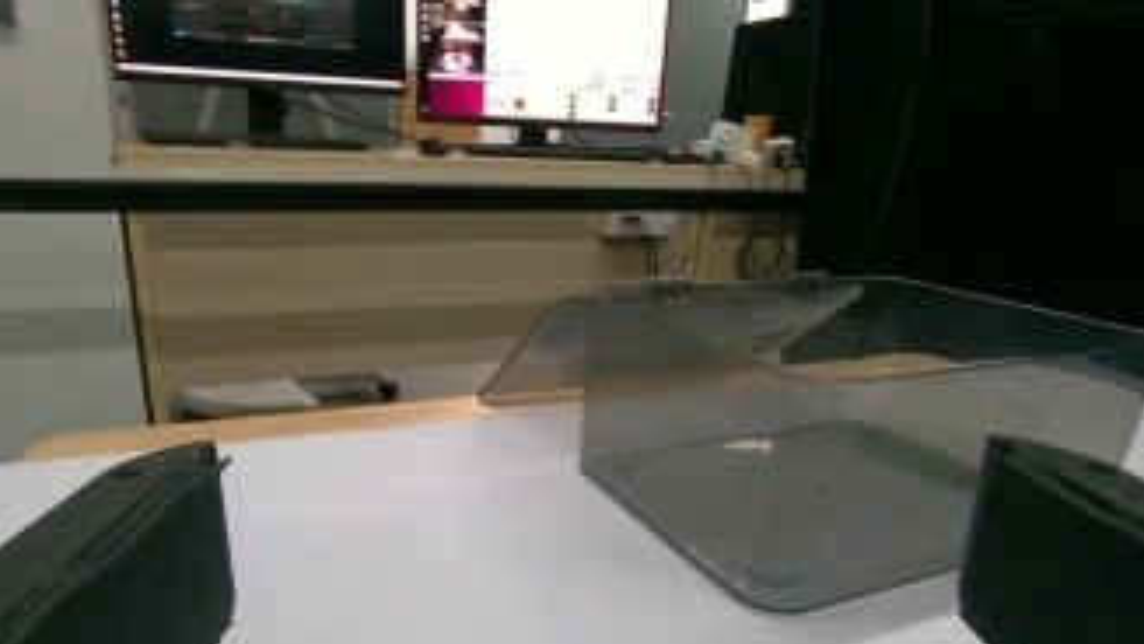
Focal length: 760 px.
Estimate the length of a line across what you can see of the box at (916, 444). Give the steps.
Real span ~ 25.7 cm
Endpoints: (582, 444), (1128, 444)
Span in pixels = 1128 - 582 = 546 px
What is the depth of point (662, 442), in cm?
34.1
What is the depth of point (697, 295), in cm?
42.9
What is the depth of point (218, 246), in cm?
135.2
